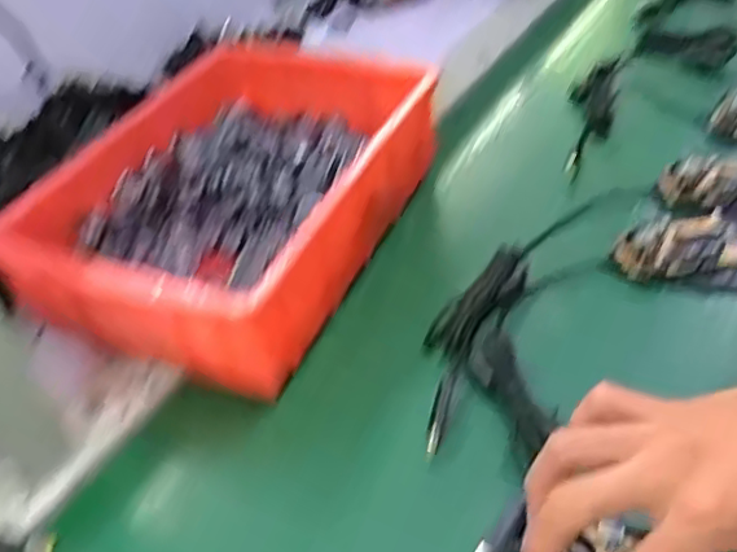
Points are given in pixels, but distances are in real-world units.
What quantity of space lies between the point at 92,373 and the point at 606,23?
2.068 feet

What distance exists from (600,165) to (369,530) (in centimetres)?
38.6

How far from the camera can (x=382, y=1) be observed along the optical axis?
948 millimetres

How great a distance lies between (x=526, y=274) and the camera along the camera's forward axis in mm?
508

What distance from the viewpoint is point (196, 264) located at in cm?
55.2

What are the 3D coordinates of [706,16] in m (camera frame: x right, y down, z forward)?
(0.347, -0.266, 0.766)

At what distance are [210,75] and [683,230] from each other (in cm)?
39.8

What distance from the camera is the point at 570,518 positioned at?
31.4cm

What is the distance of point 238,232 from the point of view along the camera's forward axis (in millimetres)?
555

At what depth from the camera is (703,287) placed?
498 millimetres

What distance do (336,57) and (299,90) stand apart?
0.044 metres

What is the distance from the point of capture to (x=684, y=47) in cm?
68.8

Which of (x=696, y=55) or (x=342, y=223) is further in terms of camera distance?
(x=696, y=55)

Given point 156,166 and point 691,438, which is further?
point 156,166

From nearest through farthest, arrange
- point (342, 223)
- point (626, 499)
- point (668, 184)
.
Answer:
point (626, 499) < point (342, 223) < point (668, 184)

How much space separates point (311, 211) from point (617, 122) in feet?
0.935

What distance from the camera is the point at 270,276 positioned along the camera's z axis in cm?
49.3

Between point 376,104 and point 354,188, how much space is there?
138 mm

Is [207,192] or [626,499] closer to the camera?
[626,499]

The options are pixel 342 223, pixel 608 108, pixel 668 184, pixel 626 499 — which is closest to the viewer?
pixel 626 499

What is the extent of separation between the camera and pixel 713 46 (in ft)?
2.238

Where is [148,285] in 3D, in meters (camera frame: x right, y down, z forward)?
(-0.120, 0.006, 0.415)

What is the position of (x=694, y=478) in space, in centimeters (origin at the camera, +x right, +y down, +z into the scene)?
(13.0, 8.1, 29.0)
